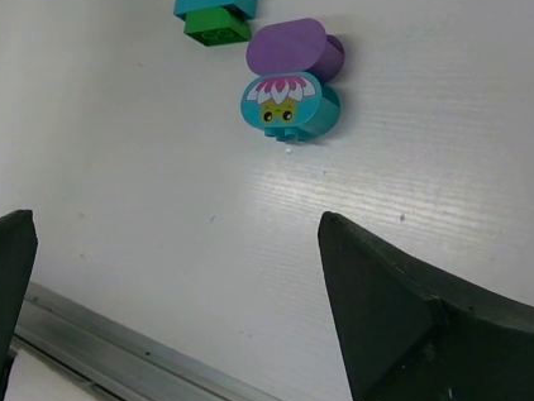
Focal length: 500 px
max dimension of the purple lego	7 centimetres
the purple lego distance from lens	34 centimetres
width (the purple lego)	4 centimetres
